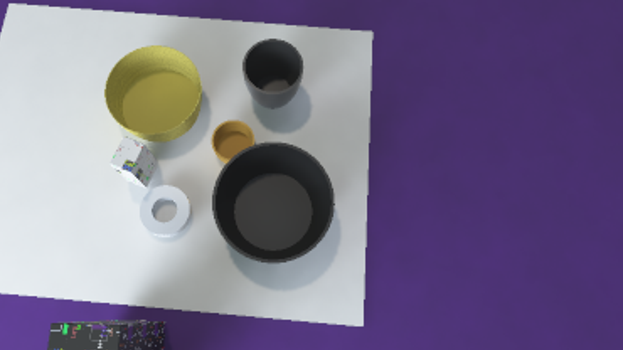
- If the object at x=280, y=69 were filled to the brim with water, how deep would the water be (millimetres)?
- around 80 mm
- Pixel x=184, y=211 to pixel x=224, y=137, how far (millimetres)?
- around 114 mm
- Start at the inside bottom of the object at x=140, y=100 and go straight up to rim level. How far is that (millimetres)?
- around 56 mm
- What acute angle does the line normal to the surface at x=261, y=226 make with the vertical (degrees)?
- around 0 degrees
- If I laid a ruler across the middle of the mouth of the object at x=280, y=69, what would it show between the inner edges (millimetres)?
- around 70 mm
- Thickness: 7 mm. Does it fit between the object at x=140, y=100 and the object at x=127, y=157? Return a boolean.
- true
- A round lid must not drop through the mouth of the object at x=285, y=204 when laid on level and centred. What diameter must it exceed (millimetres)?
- around 135 mm
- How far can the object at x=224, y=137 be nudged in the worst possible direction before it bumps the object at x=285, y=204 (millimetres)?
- around 9 mm
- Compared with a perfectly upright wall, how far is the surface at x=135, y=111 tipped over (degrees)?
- around 90 degrees
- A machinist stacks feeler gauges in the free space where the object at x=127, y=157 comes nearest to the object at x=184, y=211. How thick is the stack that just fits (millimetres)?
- around 11 mm
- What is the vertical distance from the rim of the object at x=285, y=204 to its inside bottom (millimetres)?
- around 68 mm
